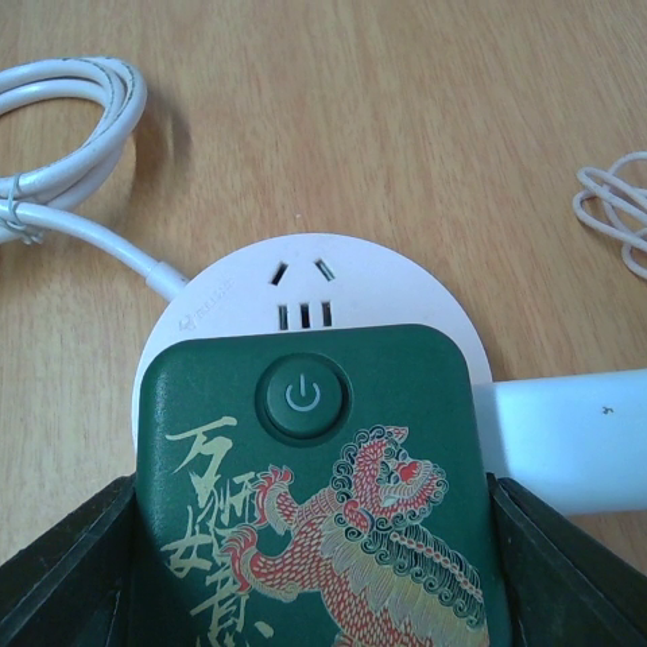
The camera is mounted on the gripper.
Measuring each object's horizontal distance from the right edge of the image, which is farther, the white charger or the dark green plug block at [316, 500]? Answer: the dark green plug block
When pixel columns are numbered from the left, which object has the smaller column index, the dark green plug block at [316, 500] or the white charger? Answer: the dark green plug block
